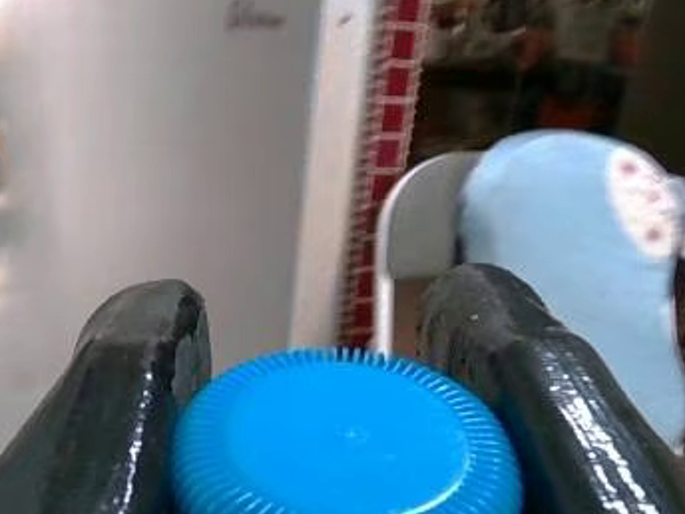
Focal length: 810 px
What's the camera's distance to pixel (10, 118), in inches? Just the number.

20.0

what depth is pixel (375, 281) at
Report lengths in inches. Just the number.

44.5

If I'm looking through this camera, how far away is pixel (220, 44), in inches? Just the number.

22.1

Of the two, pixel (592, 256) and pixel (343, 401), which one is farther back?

pixel (592, 256)

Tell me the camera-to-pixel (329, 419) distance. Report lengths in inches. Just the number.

2.7

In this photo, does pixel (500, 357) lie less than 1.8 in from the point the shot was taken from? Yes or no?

no

